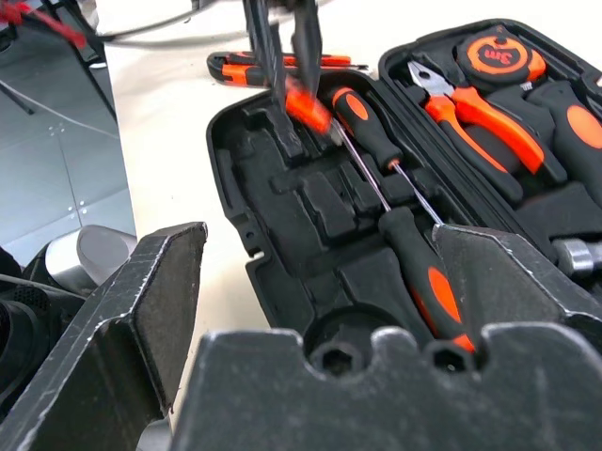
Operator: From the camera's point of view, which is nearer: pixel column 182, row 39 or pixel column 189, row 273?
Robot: Pixel column 189, row 273.
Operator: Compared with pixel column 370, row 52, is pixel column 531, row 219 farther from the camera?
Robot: No.
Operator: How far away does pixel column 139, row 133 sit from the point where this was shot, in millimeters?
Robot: 329 mm.
